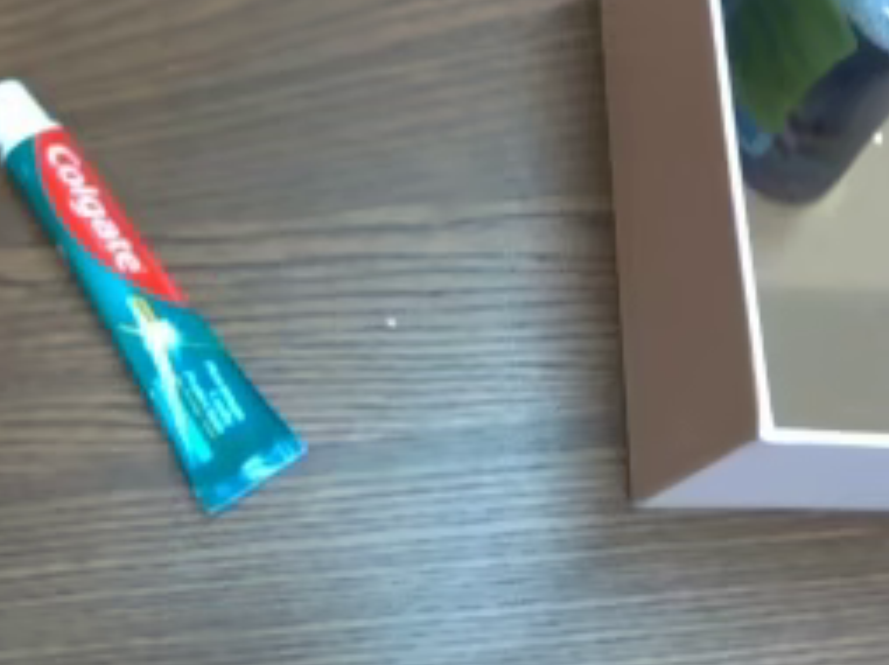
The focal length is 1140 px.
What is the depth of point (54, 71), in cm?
37.4
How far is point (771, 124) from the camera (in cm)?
32.8
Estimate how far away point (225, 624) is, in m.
0.313
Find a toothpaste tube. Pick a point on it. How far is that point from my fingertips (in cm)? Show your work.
Where the fingertips would meet: pixel (384, 637), depth ≈ 9.5 cm
Toothpaste tube: pixel (232, 439), depth ≈ 32.1 cm
Ahead = object depth - fingertip depth = 32.1 - 9.5 = 22.6 cm
Right of the fingertips ≈ -4.5 cm
Down from the fingertips ≈ 2.4 cm
Distance = √(ahead² + right² + down²) = √(22.6² + (-4.5)² + 2.4²) = 23.2 cm
